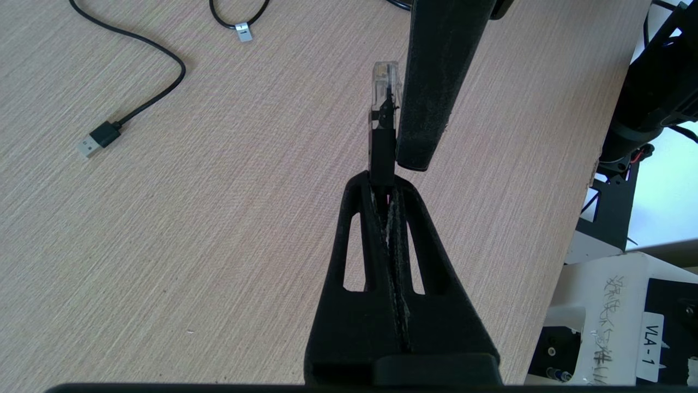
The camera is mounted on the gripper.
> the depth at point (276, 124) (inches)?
I'd estimate 11.5 inches.
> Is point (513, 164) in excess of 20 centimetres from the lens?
Yes
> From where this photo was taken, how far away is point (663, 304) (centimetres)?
It's roughly 22.3 centimetres from the lens.
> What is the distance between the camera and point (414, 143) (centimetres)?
Around 10.9 centimetres.
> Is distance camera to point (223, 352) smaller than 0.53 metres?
Yes
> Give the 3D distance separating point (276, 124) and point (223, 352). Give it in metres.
Close to 0.177 metres.
